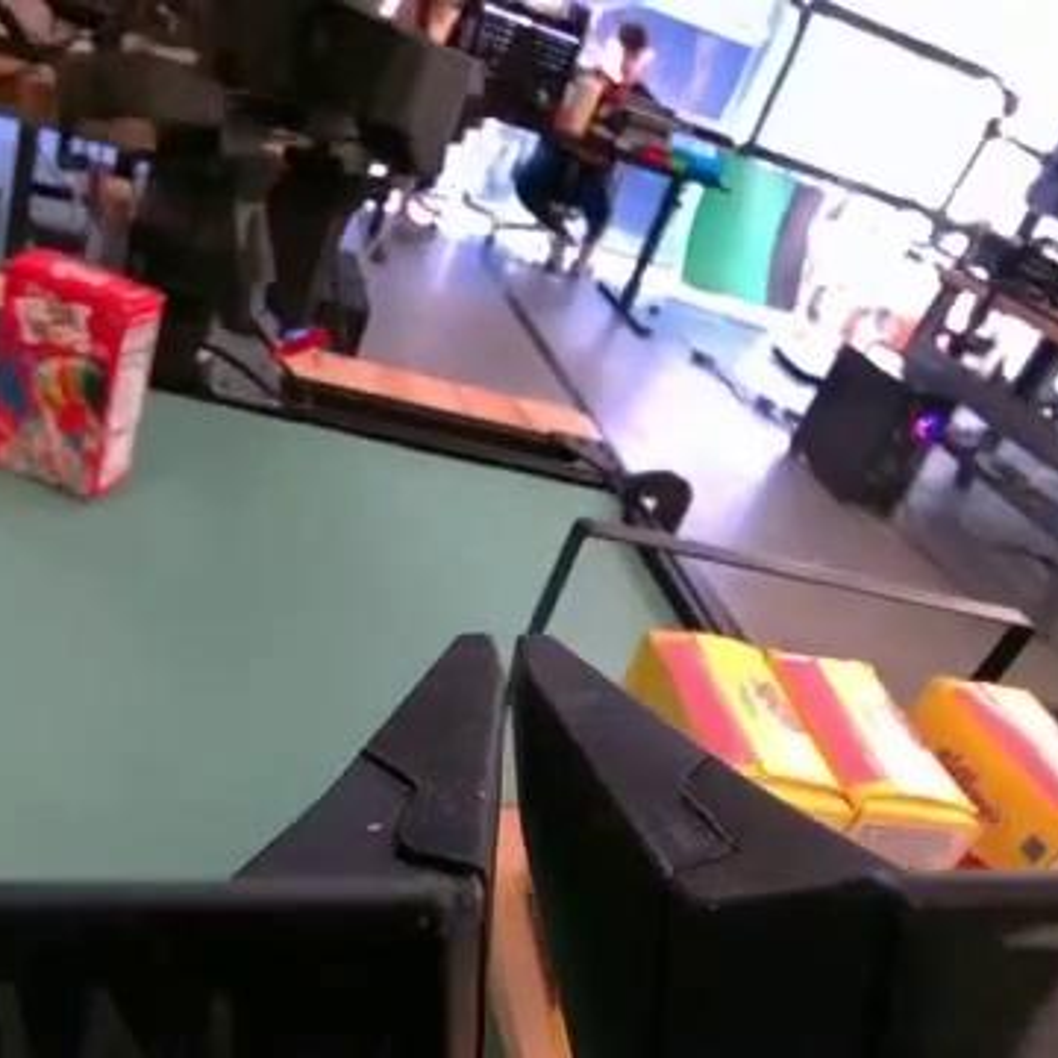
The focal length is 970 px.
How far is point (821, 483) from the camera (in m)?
3.516
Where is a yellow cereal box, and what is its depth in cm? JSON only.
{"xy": [918, 821], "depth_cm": 26.8}
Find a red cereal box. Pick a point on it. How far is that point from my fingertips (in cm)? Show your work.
Where the fingertips would meet: pixel (524, 689), depth ≈ 10.9 cm
Red cereal box: pixel (74, 327), depth ≈ 52.0 cm
Ahead = object depth - fingertip depth = 52.0 - 10.9 = 41.1 cm
Right of the fingertips ≈ -20.3 cm
Down from the fingertips ≈ -12.6 cm
Distance = √(ahead² + right² + down²) = √(41.1² + (-20.3)² + (-12.6)²) = 47.5 cm
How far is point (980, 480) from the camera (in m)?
3.812
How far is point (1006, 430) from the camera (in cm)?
332.1
